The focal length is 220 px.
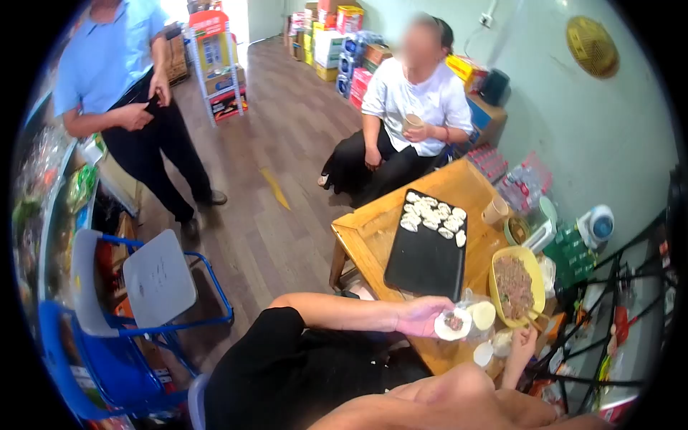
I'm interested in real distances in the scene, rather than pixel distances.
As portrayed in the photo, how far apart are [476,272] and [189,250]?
1.451 metres

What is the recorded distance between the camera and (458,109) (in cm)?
76.5

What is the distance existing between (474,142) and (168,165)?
5.770ft

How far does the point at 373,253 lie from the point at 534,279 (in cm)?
55.5

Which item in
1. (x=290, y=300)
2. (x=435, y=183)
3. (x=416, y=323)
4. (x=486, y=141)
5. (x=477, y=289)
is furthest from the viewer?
(x=486, y=141)

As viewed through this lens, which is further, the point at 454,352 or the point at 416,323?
the point at 454,352

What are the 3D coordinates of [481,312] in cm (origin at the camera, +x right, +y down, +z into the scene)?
(34.2, 24.3, 45.9)

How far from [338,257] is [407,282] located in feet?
1.237

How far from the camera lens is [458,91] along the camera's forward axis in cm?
73.8

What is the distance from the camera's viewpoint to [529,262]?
522 millimetres

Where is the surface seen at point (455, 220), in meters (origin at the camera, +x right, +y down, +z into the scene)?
(0.330, 0.004, 0.631)

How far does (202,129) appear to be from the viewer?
5.255ft

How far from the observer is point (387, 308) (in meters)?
0.369

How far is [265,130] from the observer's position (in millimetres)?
1604

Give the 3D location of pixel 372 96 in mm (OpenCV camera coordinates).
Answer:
(109, -577, 917)

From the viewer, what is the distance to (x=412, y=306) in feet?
1.177

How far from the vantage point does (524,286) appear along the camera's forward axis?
1.536 ft

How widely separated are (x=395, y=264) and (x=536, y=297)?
505 millimetres

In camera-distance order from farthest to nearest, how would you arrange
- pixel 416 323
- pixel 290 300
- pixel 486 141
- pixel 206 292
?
pixel 486 141 → pixel 206 292 → pixel 290 300 → pixel 416 323

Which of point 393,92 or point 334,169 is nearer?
point 393,92

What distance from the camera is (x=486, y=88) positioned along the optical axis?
100.3cm

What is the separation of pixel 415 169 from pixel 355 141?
31.9 cm

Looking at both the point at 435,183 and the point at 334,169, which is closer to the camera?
the point at 435,183
